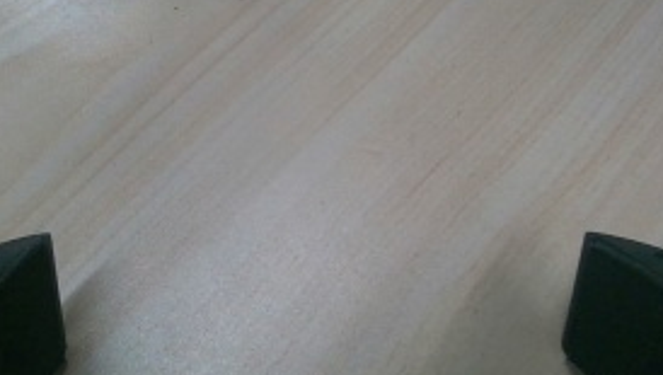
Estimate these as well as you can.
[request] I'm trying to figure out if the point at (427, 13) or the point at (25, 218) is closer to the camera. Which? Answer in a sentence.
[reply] Comparing the point at (427, 13) and the point at (25, 218), the smaller distance from the camera belongs to the point at (25, 218).
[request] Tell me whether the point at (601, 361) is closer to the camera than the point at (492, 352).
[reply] Yes
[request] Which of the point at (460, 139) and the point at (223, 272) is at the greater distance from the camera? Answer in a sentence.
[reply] When the point at (460, 139) and the point at (223, 272) are compared by camera distance, the farther is the point at (460, 139).
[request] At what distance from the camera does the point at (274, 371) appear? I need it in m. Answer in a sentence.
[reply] The image puts the point at (274, 371) at a depth of 0.110 m.
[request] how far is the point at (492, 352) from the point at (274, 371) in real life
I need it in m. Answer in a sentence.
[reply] The 3D distance between the point at (274, 371) and the point at (492, 352) comes to 0.048 m.
